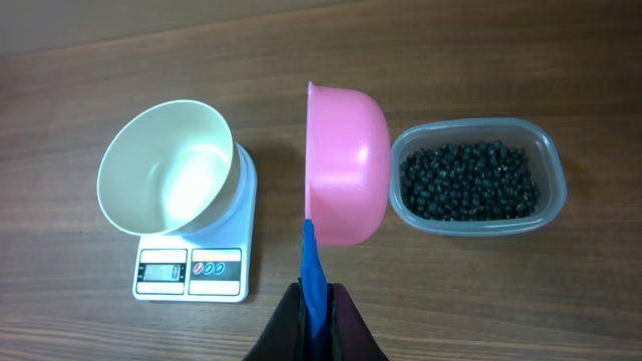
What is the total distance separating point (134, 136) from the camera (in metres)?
0.399

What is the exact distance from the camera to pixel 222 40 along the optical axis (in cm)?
56.6

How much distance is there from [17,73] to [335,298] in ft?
2.848

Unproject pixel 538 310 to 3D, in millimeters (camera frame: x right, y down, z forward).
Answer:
(225, 133, 329)

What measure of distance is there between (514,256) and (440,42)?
1.021 ft

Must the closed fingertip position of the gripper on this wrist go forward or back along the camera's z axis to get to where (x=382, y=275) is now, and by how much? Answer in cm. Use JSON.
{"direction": "forward", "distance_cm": 27.7}

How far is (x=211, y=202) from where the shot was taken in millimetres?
330

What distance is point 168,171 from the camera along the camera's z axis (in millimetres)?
434

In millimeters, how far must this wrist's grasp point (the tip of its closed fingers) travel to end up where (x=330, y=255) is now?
302

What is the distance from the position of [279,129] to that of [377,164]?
0.375m

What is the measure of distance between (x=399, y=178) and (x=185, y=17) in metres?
0.502

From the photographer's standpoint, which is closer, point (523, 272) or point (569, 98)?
point (523, 272)

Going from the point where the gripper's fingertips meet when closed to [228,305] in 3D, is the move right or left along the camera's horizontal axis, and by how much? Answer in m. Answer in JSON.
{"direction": "left", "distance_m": 0.108}

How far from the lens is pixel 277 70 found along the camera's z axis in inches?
20.30

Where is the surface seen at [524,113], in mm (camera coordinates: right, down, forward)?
(262, -84, 409)

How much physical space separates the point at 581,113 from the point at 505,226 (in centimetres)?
21.9

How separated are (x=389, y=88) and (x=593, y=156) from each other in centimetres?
25.6

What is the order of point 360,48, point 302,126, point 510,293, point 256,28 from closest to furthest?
1. point 510,293
2. point 302,126
3. point 360,48
4. point 256,28

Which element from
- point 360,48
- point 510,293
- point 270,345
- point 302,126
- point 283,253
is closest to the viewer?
point 270,345

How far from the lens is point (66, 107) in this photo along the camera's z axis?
58.2 centimetres

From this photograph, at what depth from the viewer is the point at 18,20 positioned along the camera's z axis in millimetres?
619

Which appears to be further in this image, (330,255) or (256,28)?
(256,28)

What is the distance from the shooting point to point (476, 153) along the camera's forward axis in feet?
1.139

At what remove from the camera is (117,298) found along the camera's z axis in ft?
1.392

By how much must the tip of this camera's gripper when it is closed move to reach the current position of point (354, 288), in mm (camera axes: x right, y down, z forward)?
(42, 89, 277)

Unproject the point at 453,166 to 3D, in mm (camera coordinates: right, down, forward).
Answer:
(145, -14, 344)
